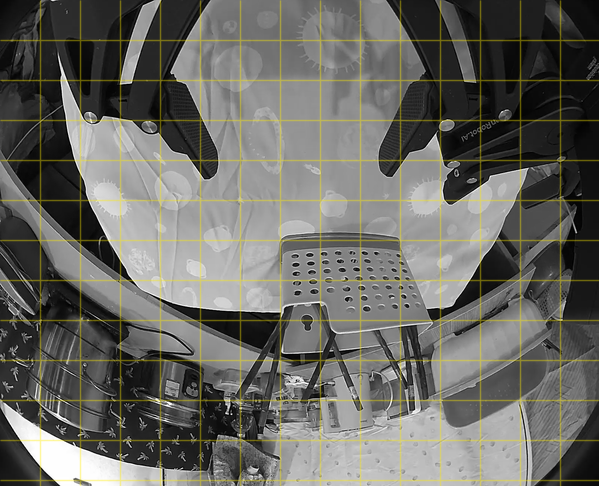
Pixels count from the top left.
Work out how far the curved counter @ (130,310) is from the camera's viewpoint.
0.439 m

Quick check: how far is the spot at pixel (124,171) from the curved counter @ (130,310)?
0.390 m

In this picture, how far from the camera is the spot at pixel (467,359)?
0.441 m

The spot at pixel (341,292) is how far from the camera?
0.261 m

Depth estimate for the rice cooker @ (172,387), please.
0.566 m

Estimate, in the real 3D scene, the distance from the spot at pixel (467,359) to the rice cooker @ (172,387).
0.907 m

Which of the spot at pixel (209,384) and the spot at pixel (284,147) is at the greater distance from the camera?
the spot at pixel (209,384)

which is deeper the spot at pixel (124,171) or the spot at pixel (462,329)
the spot at pixel (462,329)

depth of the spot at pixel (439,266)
0.386 m

